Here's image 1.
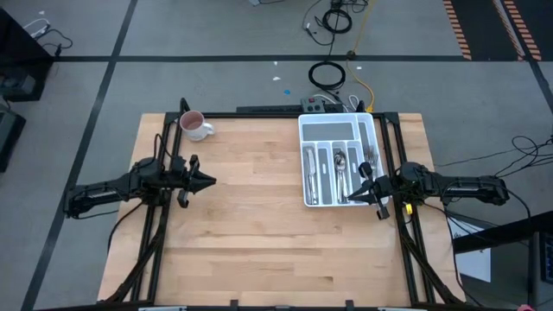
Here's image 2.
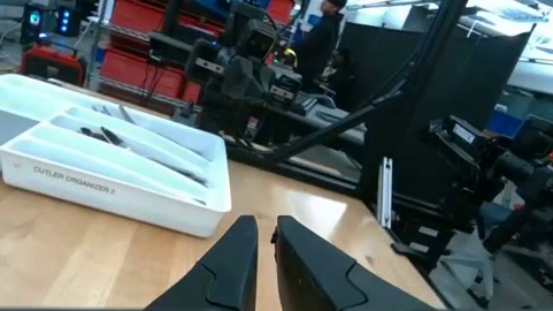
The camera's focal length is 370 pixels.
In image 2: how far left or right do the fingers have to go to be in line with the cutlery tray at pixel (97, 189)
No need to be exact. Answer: left by 169 millimeters
